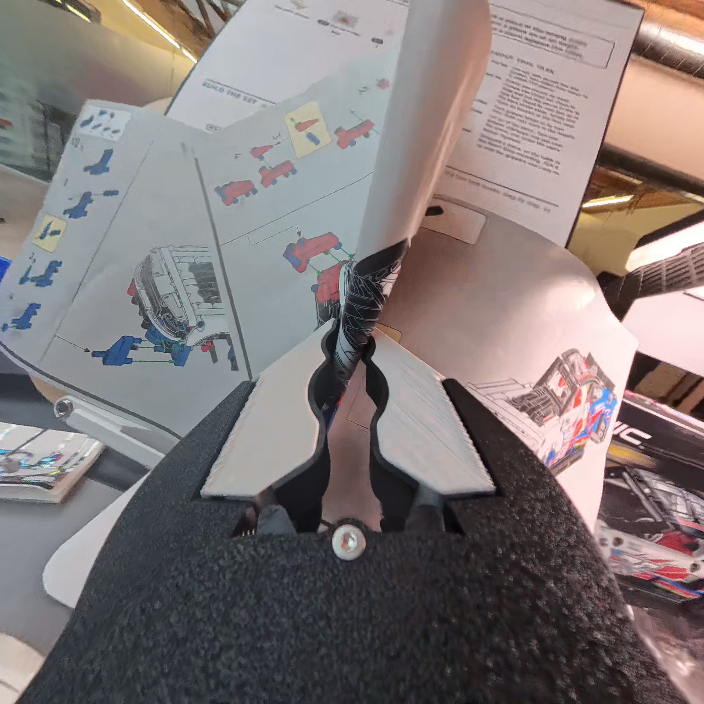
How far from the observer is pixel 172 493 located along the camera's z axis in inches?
2.48

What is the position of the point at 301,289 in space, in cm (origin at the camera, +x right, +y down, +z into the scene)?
(-3.0, -3.7, 17.4)

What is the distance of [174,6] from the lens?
10.937 feet

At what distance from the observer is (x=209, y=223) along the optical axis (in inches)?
7.39

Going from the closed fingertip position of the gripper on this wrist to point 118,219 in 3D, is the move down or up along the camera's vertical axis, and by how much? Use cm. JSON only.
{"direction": "up", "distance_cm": 7.3}

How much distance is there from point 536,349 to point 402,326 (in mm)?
84

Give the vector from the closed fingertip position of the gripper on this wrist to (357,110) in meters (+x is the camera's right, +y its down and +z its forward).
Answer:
(0.004, -0.146, 0.044)

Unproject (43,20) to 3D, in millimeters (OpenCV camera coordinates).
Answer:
(-3320, -3569, 3182)

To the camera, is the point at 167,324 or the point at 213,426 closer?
the point at 213,426

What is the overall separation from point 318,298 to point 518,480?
134 millimetres

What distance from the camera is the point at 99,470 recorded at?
31.8 centimetres

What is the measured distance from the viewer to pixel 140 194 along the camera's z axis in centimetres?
19.5

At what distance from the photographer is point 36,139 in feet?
12.199

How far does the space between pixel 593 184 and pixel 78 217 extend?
5279 mm

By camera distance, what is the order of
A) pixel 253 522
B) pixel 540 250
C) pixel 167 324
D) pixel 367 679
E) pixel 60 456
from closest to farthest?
pixel 367 679, pixel 253 522, pixel 540 250, pixel 167 324, pixel 60 456

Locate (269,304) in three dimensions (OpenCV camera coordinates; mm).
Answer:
(-49, -28, 176)

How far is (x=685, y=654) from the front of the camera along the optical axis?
0.283 metres

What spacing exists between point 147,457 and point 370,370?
0.154m

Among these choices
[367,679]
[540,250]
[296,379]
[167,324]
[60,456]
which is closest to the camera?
[367,679]

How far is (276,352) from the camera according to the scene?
6.79 inches

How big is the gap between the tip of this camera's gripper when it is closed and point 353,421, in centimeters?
5.5

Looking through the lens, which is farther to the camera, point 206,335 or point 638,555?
point 638,555

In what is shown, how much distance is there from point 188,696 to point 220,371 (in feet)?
0.509

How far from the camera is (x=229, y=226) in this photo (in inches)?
7.31

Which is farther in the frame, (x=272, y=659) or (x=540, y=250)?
(x=540, y=250)

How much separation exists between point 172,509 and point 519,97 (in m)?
0.289

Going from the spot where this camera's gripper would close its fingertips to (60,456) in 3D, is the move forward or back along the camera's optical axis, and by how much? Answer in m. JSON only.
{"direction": "forward", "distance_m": 0.154}
